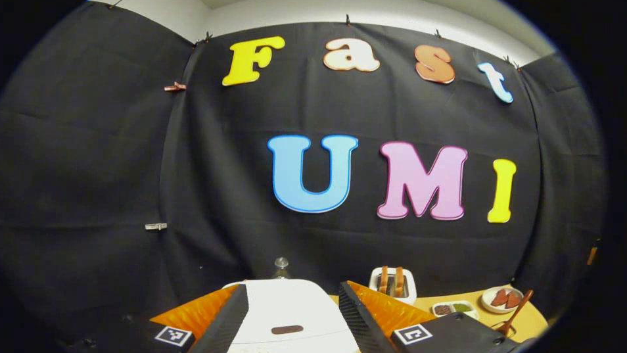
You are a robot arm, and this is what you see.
Camera distance of the spot at 149,145 in centimeters? Leave out the unit.
67.7
What's the straight distance from the spot at 392,231 over to the spot at 198,101 in centimeters? Leave out the unit.
100.0
From the spot at 143,208, how far is the spot at 309,52 in centimeters? Leave out the unit.
100.9
Quick one: depth of the spot at 309,52 in centimeters? Leave out the unit.
75.1
Checking: how far is the spot at 392,231 from my camera right now in centimeters? Leave out the unit.
68.9
Is the separation between the spot at 436,154 and the camera under 110 cm?
Yes.
Judge whether the spot at 361,236 lies more than 200 cm away from the camera.
No.
Quick one: depth of the spot at 198,101 in centimeters? Leave out the unit.
78.8
